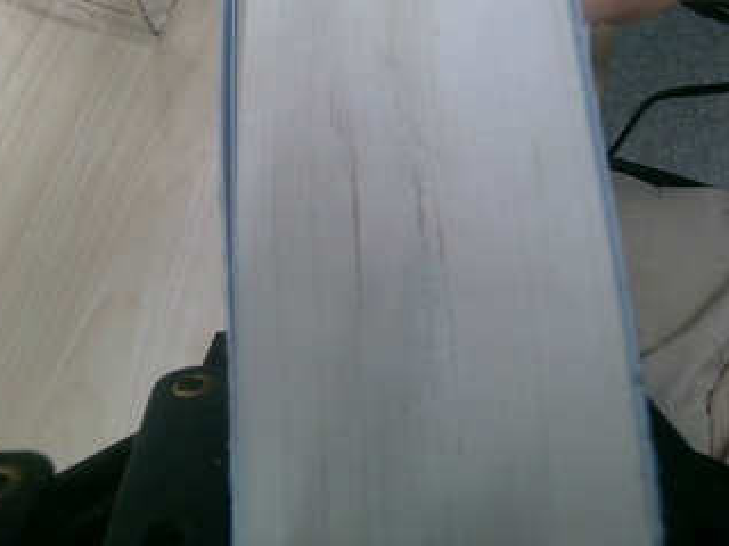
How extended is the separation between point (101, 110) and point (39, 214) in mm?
77

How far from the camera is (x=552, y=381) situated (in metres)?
0.063

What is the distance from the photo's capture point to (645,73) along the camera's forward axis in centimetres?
116.4

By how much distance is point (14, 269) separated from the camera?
277 mm

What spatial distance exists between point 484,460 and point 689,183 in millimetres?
483

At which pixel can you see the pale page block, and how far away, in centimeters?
(424, 274), 6.5 centimeters

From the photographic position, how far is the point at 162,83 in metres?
0.311

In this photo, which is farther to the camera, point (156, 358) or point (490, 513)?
point (156, 358)

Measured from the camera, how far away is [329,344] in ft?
0.208

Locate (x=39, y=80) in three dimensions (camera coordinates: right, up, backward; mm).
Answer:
(-211, 125, -302)

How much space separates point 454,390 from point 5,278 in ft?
1.017

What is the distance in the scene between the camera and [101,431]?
266mm

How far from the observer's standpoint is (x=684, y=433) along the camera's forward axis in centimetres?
33.8

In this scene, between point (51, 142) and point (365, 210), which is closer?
point (365, 210)

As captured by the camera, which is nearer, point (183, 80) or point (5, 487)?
point (5, 487)

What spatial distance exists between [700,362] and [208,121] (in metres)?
0.364

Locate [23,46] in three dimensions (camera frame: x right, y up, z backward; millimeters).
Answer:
(-224, 150, -305)

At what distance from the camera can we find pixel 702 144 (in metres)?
1.146
